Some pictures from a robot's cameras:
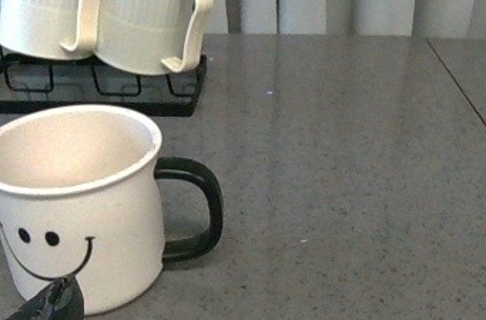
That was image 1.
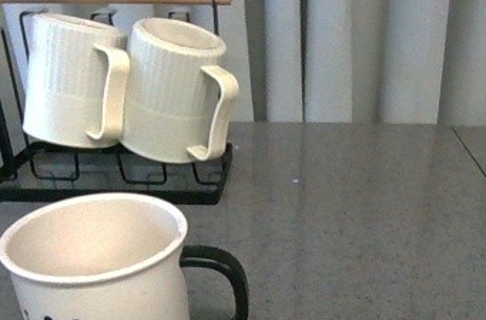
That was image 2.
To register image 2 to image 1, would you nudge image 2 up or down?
Up.
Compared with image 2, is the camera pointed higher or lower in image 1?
Lower.
